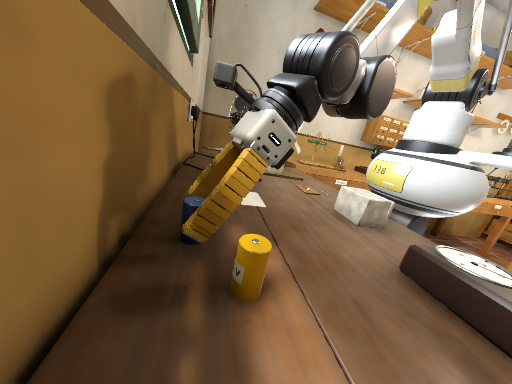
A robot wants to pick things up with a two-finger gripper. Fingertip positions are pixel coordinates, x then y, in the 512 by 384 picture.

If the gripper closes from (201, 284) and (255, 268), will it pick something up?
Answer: No

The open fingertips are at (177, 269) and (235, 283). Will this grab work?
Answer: No

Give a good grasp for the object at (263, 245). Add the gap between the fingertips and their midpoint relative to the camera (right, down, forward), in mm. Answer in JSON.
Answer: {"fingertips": [[224, 260], [276, 273]], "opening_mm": 54, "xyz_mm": [-6, 76, 193]}

